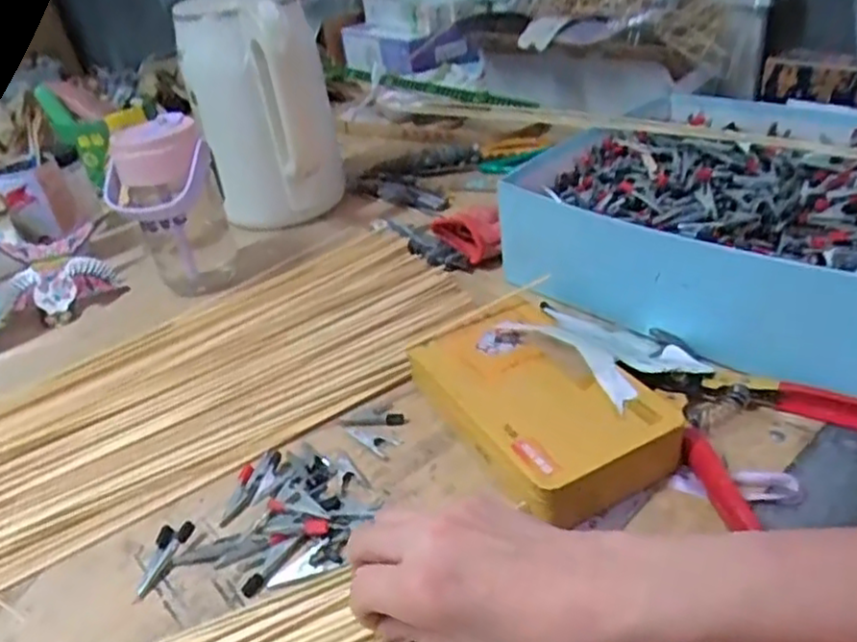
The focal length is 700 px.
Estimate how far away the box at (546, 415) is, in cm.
46.8
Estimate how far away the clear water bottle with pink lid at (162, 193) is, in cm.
67.2
